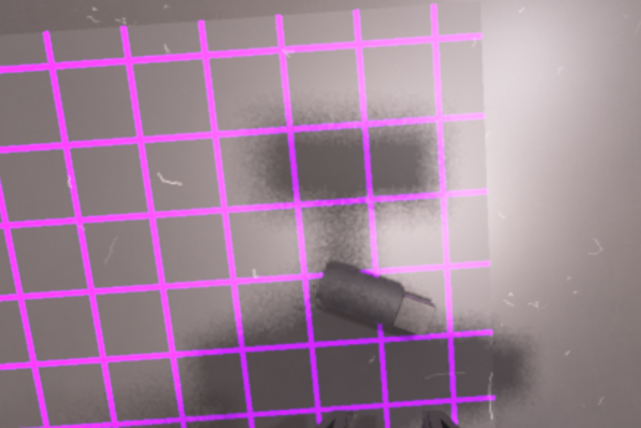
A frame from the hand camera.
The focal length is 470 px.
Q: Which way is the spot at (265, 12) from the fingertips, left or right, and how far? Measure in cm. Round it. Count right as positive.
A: -5
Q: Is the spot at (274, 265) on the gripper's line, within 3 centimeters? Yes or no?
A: no
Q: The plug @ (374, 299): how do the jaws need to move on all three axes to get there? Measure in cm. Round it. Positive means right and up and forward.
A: -1, +3, +5
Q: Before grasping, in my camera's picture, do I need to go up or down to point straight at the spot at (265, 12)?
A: up
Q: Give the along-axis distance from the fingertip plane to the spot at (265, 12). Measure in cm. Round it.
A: 7
